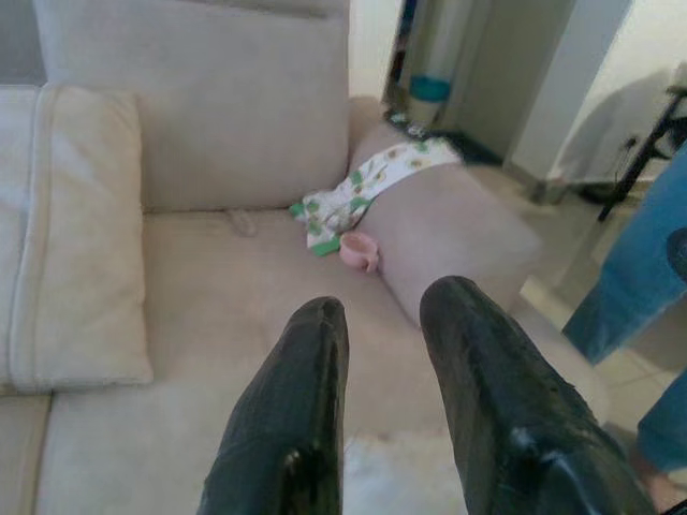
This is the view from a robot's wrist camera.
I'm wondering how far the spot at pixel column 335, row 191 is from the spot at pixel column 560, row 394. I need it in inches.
Around 36.7 inches, point to point.
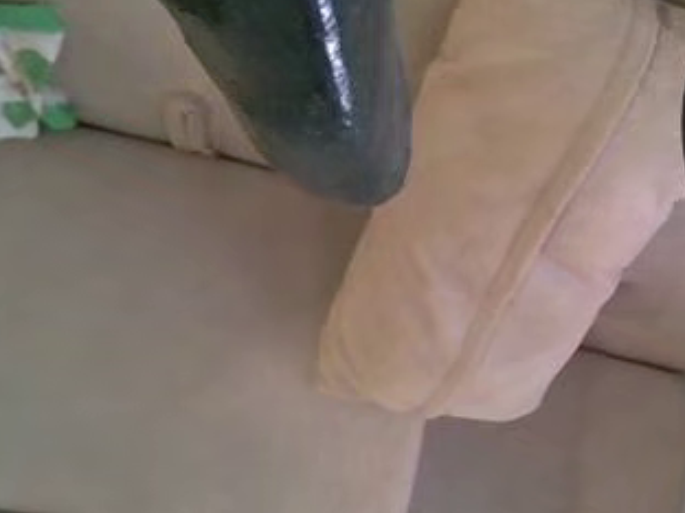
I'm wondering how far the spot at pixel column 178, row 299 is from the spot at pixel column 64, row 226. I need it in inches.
Around 5.4 inches, point to point.
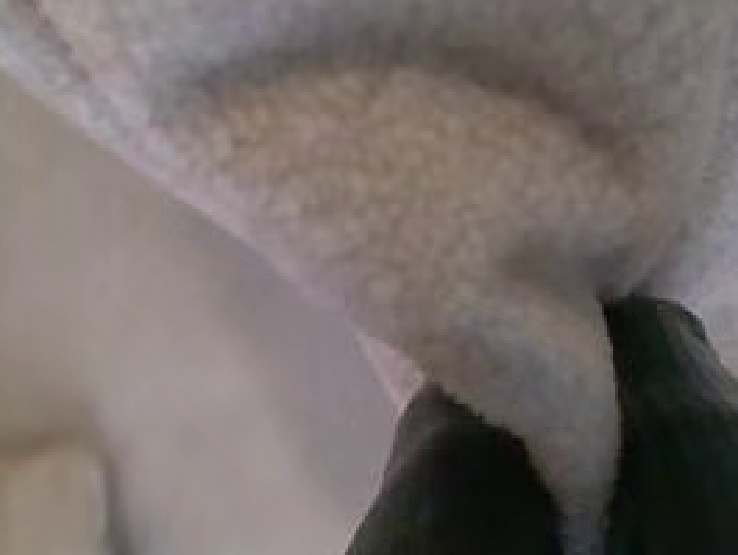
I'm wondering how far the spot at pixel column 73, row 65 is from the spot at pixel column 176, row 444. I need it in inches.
Around 15.8 inches, point to point.
